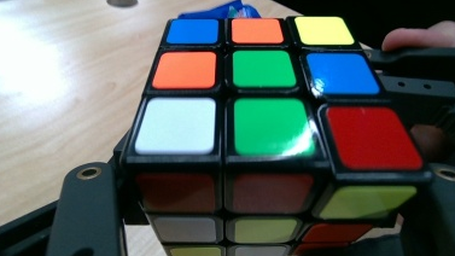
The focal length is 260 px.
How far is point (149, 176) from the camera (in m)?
0.06
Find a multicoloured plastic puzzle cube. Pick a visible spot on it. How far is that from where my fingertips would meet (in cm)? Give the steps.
Where the fingertips would meet: pixel (245, 122), depth ≈ 11.2 cm
Multicoloured plastic puzzle cube: pixel (274, 163), depth ≈ 6.0 cm
Forward = object depth − fingertip depth = 6.0 − 11.2 = -5.2 cm
Right of the fingertips ≈ 0.2 cm
Down from the fingertips ≈ 0.8 cm
Straight-line distance = √(forward² + right² + down²) = √((-5.2)² + 0.2² + 0.8²) = 5.3 cm
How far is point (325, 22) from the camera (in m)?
0.10
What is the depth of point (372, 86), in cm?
7.6
